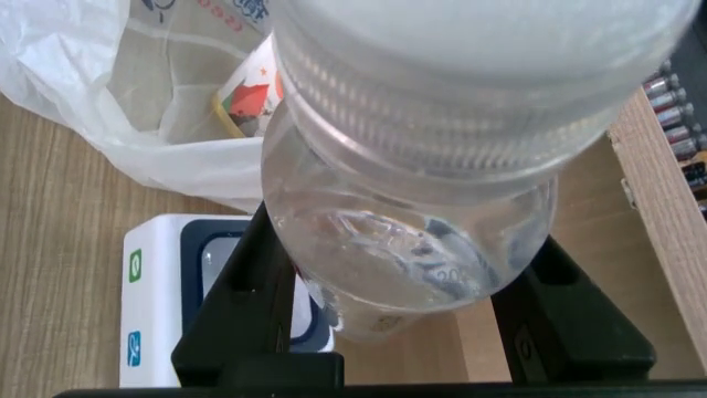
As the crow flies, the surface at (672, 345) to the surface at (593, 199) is sixteen centimetres.
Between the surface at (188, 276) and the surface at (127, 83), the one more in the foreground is the surface at (188, 276).
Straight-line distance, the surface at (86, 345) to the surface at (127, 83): eighteen centimetres.
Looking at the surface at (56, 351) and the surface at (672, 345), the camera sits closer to the surface at (56, 351).
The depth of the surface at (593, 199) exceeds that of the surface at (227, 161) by fifteen centimetres.
